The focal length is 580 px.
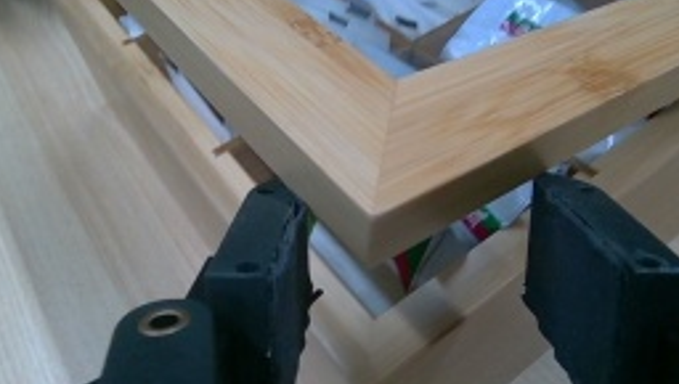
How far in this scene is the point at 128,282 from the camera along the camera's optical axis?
22.6 centimetres

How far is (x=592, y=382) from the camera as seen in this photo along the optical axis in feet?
0.254

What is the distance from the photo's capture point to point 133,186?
0.258 meters

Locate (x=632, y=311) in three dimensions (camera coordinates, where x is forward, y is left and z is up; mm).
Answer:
(69, -36, -15)

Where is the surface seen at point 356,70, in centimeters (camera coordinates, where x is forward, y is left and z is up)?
(10.0, -0.3, 2.1)

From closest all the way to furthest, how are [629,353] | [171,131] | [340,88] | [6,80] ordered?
[629,353], [340,88], [171,131], [6,80]

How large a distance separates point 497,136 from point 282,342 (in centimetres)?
4.4

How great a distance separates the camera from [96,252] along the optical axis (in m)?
0.237

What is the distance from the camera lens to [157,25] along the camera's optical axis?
130mm

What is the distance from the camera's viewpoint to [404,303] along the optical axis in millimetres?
122

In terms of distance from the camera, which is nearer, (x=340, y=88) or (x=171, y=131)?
(x=340, y=88)

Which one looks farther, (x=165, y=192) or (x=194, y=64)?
(x=165, y=192)

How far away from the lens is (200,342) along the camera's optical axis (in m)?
0.065

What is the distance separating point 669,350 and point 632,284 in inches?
0.42

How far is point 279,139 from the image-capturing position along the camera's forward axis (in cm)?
9.1

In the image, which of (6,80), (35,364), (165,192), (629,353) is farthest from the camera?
(6,80)

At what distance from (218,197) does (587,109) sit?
0.338ft

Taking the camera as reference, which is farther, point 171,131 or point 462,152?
point 171,131

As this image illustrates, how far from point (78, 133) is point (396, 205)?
0.816 ft

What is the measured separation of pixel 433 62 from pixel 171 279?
0.419ft

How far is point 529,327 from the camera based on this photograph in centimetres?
15.6

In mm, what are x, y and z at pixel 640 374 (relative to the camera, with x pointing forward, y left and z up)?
(72, -39, -24)
